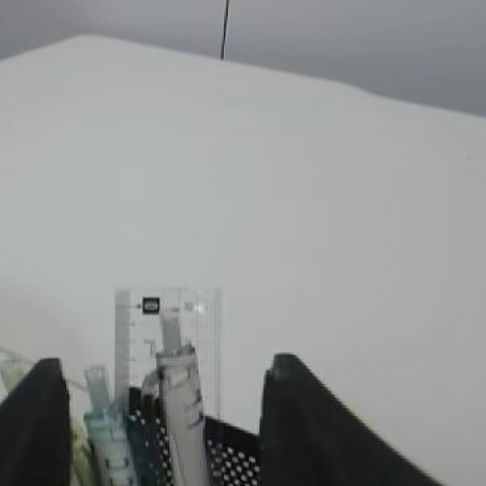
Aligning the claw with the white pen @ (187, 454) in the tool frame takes 1cm to the right and 4cm down.
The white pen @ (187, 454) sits 5cm from the gripper's fingertips.
